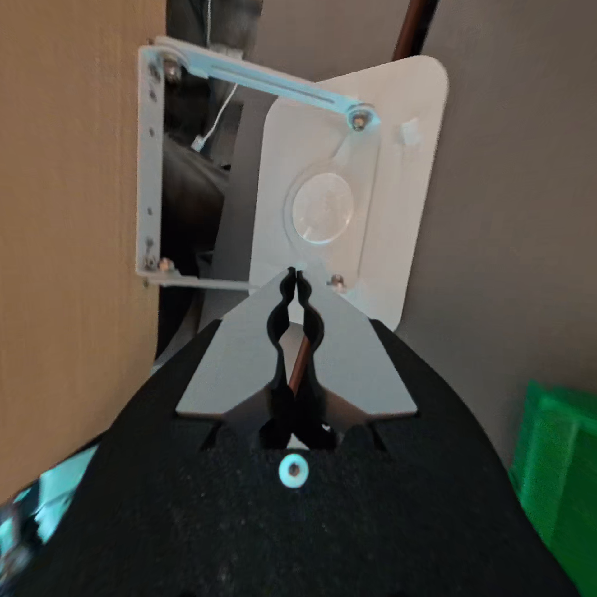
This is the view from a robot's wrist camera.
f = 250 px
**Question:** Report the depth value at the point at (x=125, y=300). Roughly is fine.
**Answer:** ~17 cm.

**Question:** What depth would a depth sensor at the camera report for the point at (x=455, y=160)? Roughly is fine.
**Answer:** ~18 cm.

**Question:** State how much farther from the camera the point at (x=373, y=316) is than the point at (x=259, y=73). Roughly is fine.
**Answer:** ~5 cm.

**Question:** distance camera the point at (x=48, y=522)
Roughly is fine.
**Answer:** ~168 cm.

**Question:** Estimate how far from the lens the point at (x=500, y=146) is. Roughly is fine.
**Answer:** ~17 cm.

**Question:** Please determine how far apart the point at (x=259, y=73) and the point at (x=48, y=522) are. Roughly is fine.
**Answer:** ~279 cm.

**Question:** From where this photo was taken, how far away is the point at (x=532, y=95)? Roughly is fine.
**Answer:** ~16 cm.

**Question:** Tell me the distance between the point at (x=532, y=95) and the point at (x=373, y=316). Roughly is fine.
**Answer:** ~18 cm.

